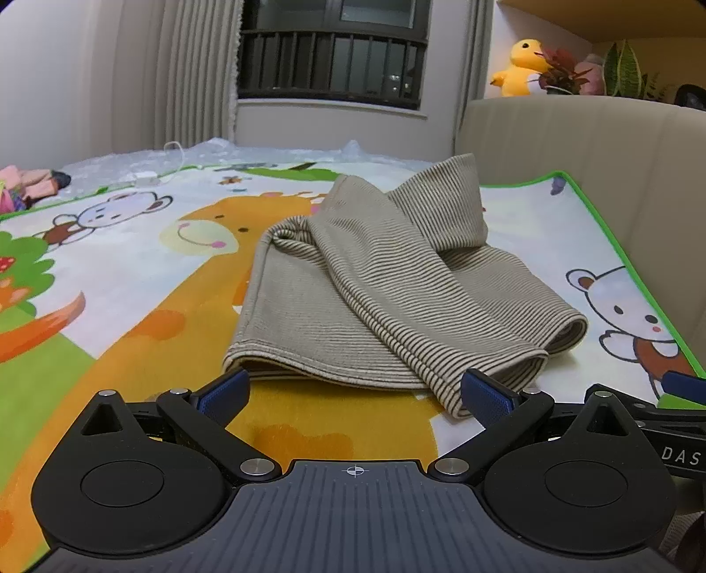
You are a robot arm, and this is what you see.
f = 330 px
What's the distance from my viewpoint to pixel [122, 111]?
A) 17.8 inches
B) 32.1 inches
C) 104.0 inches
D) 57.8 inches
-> D)
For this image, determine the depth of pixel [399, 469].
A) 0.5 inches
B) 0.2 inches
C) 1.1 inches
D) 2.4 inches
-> D)
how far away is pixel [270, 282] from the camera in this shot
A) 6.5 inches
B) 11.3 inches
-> B)
